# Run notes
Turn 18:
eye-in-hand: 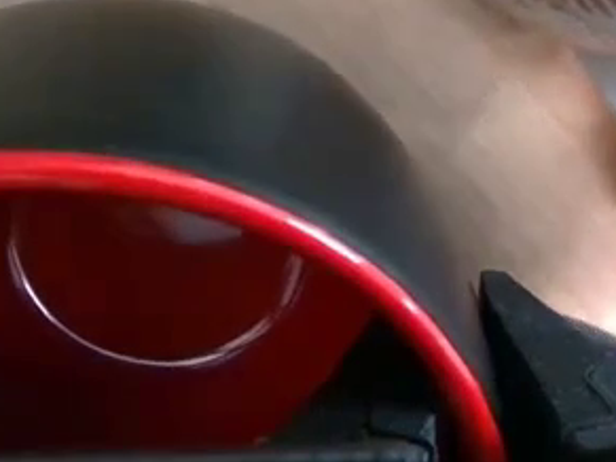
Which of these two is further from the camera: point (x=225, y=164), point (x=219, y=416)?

Point (x=219, y=416).

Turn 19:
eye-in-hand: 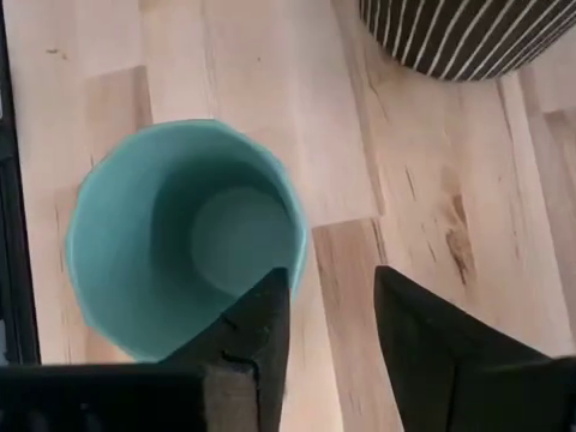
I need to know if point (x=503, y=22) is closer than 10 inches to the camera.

Yes.

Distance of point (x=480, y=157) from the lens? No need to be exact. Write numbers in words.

Nine inches.

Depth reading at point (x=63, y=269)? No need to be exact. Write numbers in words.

Ten inches.

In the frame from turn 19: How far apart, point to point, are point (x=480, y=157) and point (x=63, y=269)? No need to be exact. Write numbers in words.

Ten inches.

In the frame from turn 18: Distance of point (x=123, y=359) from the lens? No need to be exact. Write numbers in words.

Six inches.

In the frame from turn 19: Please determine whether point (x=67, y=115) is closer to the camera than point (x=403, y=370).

No.

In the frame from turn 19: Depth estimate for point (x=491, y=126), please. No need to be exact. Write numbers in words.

Nine inches.

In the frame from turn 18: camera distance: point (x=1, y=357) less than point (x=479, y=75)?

Yes.

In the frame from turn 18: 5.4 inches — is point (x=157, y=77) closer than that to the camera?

Yes.

